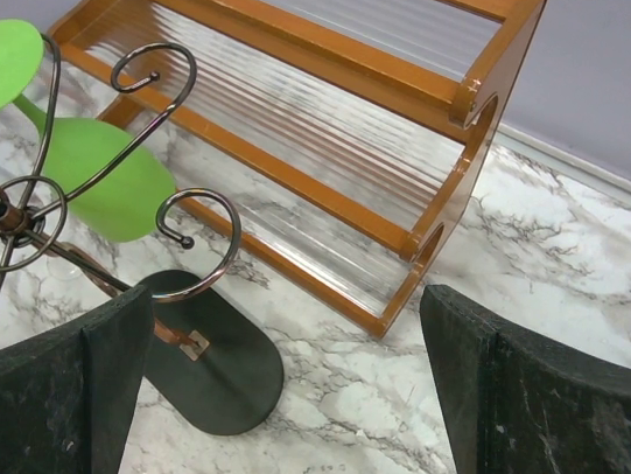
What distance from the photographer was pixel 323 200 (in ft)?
1.327

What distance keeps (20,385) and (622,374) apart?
0.336ft

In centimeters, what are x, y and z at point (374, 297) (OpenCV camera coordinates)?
(6.8, 6.8, 52.6)

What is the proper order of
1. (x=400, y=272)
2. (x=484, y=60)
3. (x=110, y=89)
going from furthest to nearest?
(x=110, y=89) → (x=400, y=272) → (x=484, y=60)

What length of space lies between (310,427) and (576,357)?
1.403 feet

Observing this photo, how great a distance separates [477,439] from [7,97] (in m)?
0.280

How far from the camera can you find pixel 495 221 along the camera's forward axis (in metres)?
0.552

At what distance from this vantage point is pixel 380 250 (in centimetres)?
55.0

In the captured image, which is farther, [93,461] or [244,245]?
[244,245]

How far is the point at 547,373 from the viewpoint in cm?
7.7

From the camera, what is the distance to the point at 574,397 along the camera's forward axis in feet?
0.222

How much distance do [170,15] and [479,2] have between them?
48.6 centimetres

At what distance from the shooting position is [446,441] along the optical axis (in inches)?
17.92

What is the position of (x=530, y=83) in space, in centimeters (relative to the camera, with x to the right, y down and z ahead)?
(25.7, -18.3, 54.8)

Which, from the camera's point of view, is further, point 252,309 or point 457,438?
point 252,309

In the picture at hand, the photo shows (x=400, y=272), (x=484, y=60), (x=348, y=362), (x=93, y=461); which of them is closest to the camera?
(x=93, y=461)

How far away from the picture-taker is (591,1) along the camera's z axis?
436mm

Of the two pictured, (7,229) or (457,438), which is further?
(7,229)

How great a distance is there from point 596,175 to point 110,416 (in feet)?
2.010

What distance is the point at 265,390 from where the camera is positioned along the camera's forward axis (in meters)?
0.481

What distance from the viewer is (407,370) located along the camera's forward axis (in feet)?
1.604

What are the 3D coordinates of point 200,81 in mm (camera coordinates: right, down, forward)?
(-177, -239, 701)

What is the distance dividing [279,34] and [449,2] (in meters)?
0.118
